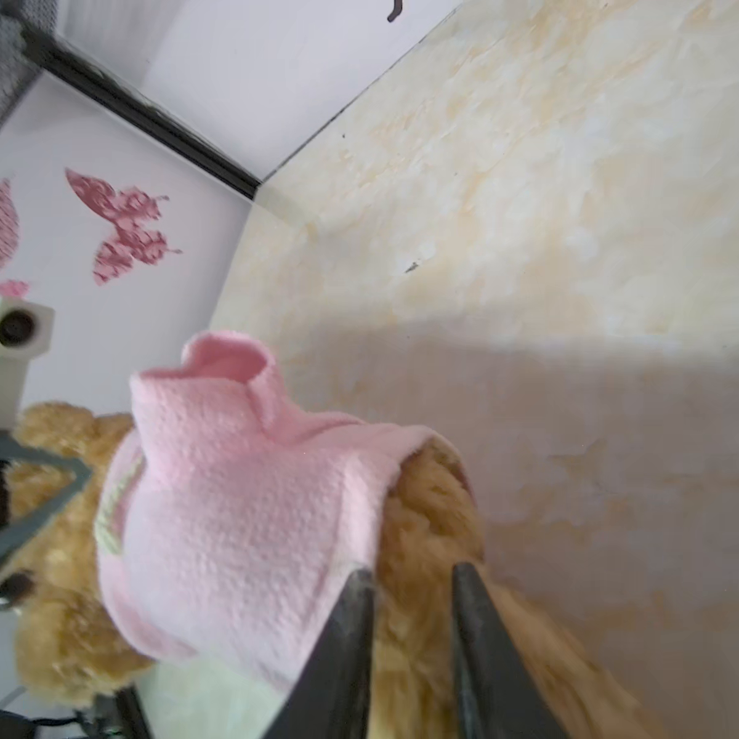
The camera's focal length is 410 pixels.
### Would the teddy bear at 76,658 get closer to the centre if the camera's view shifted right? Answer in JSON.
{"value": "no"}

### Which direction in the camera image, left or right, would you advise sending the gripper so it ends up nearer the teddy bear at 76,658? Answer in JSON.
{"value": "left"}

### Does the pink fleece shirt at 236,560 appear somewhere other than right of the photo's centre? Answer in JSON.
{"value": "yes"}

